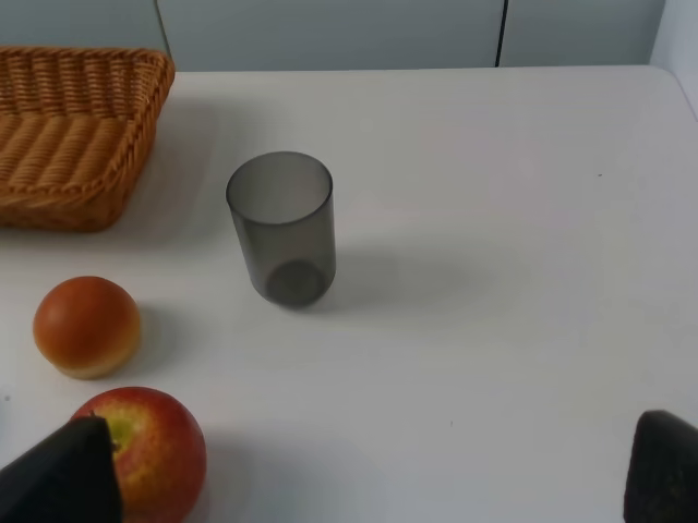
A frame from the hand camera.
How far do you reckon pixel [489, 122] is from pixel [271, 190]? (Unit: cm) The vector from pixel [489, 122] to pixel [271, 190] has a length of 25.0 centimeters.
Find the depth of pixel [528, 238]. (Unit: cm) Relative to the camera, pixel [528, 238] sits at a depth of 51.6 centimeters.
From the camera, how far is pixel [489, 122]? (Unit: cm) The depth of pixel [489, 122] is 61.0 centimeters.
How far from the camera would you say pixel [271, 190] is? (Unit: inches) Relative to the camera, pixel [271, 190] sits at a depth of 18.2 inches.
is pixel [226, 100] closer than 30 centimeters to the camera nope
